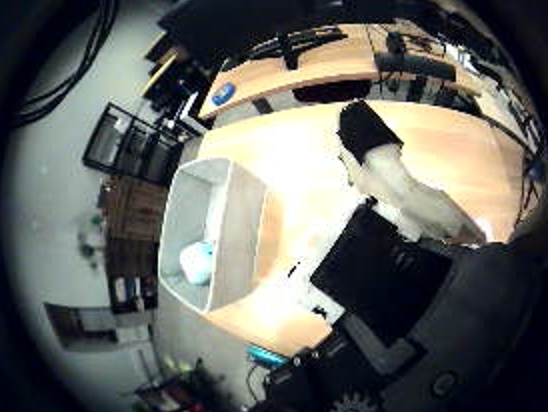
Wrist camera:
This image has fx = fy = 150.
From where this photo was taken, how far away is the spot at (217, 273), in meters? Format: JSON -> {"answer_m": 0.27}
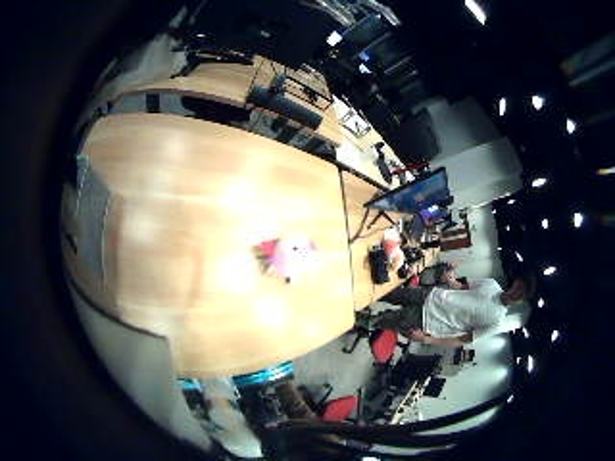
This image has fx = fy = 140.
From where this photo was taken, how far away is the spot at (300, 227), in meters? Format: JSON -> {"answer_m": 0.48}
